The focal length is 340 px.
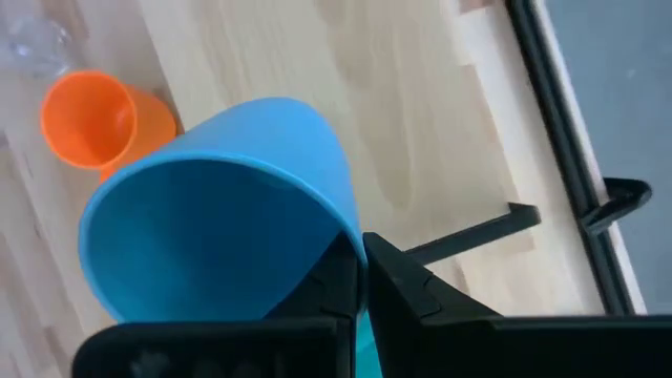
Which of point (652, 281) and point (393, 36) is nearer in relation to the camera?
point (393, 36)

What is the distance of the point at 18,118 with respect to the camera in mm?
389

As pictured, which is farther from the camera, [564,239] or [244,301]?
[564,239]

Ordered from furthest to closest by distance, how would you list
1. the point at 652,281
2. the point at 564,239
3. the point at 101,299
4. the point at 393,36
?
1. the point at 652,281
2. the point at 564,239
3. the point at 393,36
4. the point at 101,299

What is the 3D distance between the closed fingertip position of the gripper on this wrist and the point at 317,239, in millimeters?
44

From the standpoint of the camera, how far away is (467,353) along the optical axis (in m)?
0.045

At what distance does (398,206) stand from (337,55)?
114mm

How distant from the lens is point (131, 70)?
38.7 cm

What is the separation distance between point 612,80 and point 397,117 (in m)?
1.360

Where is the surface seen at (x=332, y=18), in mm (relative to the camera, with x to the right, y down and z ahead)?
(-2, -118, 239)

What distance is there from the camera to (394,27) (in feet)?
0.786

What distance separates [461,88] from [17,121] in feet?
1.563

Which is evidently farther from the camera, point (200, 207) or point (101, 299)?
point (200, 207)

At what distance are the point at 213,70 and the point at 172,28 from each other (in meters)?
0.041

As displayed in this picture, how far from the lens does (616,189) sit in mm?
382

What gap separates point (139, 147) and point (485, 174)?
30.0 centimetres

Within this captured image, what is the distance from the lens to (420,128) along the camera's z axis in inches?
9.55

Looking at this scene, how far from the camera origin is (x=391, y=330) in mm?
77

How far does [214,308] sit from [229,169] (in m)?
0.067

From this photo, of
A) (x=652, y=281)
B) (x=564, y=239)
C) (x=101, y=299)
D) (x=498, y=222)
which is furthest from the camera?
(x=652, y=281)

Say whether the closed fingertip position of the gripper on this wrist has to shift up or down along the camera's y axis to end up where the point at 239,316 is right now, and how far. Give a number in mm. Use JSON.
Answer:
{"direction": "down", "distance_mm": 29}

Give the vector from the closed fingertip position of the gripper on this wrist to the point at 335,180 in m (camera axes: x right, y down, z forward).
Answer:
(-0.010, -0.021, -0.003)

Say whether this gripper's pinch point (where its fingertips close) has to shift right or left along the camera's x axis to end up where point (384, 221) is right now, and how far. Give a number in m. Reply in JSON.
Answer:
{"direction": "right", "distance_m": 0.025}

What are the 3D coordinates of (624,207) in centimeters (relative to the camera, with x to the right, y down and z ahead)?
(30.0, 2.1, 35.1)

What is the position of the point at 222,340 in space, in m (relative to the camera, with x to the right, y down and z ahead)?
(-0.012, 0.016, 0.035)

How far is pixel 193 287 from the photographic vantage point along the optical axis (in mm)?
127

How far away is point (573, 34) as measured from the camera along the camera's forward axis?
3.861ft
